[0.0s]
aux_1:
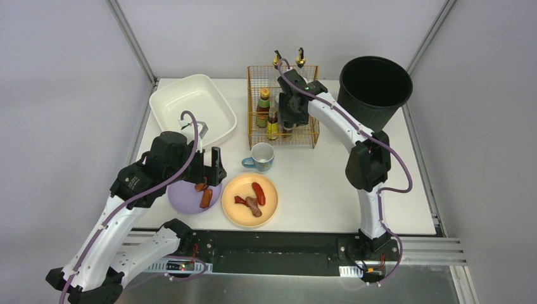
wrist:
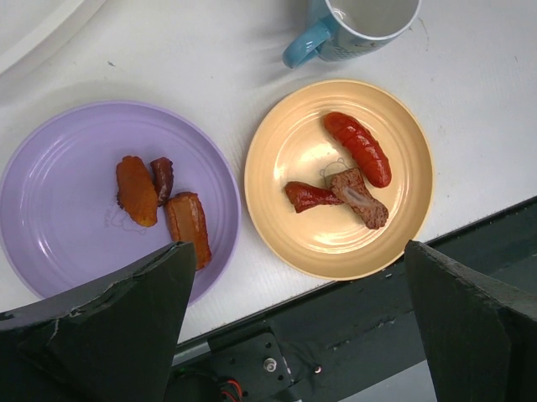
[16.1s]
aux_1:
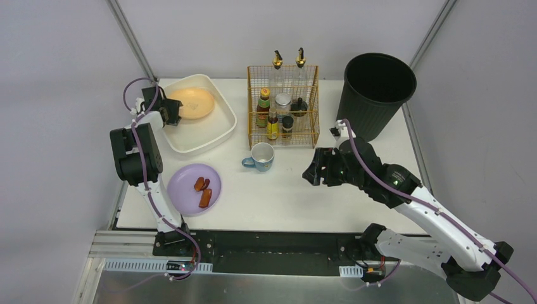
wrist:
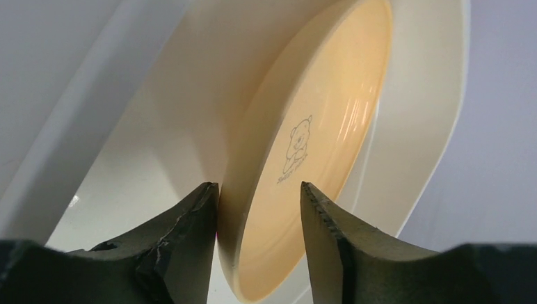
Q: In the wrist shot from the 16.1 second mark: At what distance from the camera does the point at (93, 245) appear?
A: 15.6 cm.
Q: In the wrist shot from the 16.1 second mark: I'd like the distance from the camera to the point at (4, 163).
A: 11.7 cm.
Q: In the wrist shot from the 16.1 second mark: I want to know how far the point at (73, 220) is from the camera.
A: 14.4 cm.
